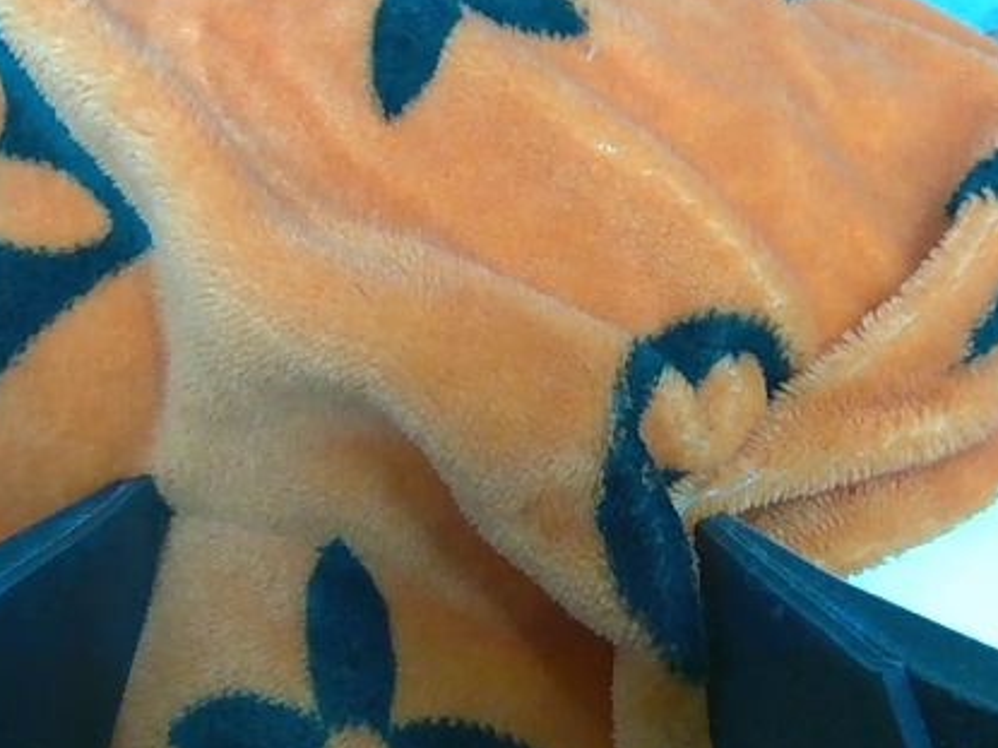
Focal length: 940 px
(1) Does the extended centerline of the gripper come within 2 cm of the fabric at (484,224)?
Solution: Nope.
(2) How far does the camera sit from the fabric? Give it in cm. A rough figure will do.
Solution: Around 14 cm.
